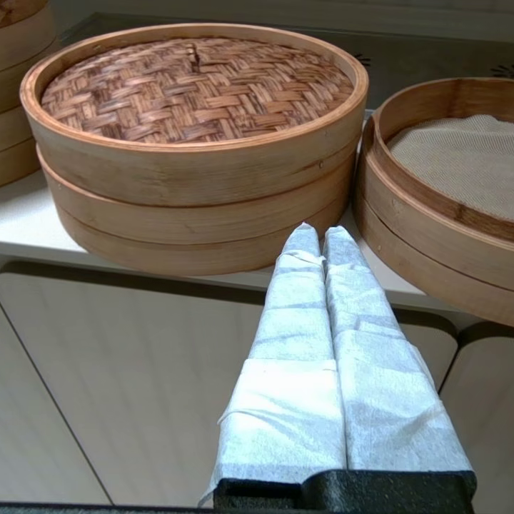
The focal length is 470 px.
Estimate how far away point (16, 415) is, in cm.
56.1
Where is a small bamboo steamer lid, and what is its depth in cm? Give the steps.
Location: (220, 172)
Endpoints: (28, 114), (363, 114)
Size in pixels = 363 - 28 = 335 px
Physical size ≈ 21.9 cm
Depth = focal length * physical size / size in pixels = 470 * 21.9 / 335 = 30.7 cm
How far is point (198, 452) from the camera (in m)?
0.554
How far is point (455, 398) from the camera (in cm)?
39.3
